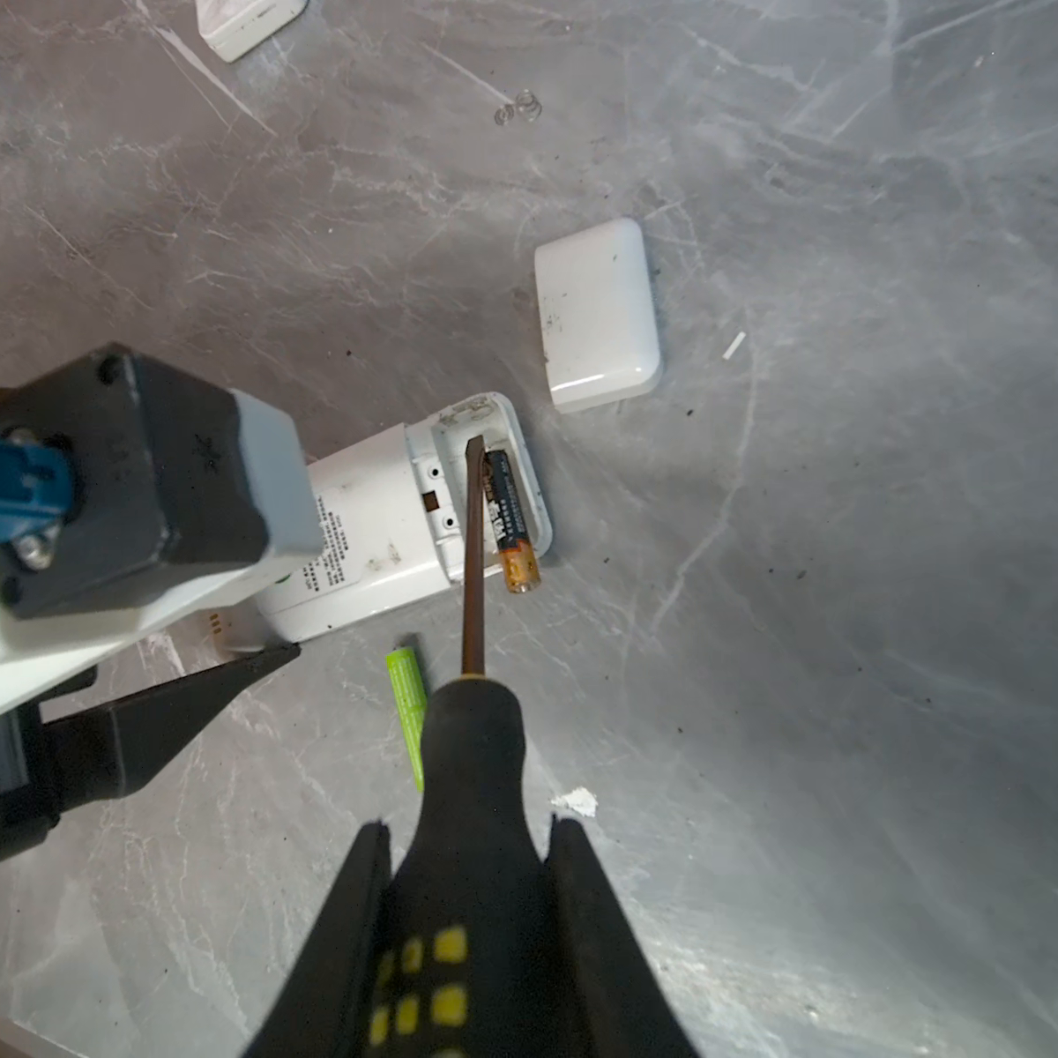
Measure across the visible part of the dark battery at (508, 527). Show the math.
Actual size ~ 4.4 cm
Endpoints: (488, 450), (526, 591)
Apparent size = sqrt((526 - 488)**2 + (591 - 450)**2) = 146 px
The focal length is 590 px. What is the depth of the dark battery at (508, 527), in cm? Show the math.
Distance from the camera = focal length * actual size / apparent size = 590 * 4.4 / 146 = 17.8 cm
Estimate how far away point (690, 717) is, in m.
0.168
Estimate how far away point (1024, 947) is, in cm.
13.3
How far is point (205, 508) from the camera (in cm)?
8.7
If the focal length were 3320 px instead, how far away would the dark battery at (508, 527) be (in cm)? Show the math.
Distance from the camera = focal length * actual size / apparent size = 3320 * 4.4 / 146 = 100.1 cm
